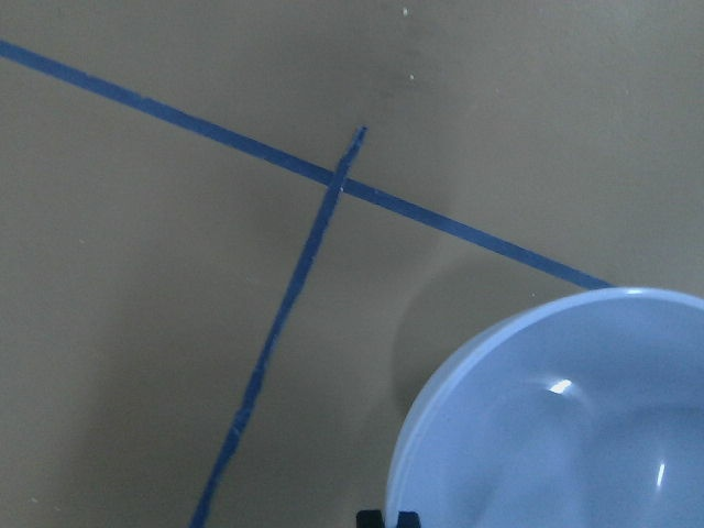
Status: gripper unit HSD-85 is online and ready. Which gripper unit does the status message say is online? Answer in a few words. Unit HSD-85
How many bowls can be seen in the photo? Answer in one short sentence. There is one bowl.
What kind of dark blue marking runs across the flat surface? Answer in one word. Lines
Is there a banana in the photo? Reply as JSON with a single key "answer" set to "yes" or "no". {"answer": "no"}
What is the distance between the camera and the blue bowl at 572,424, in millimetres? About 225 mm
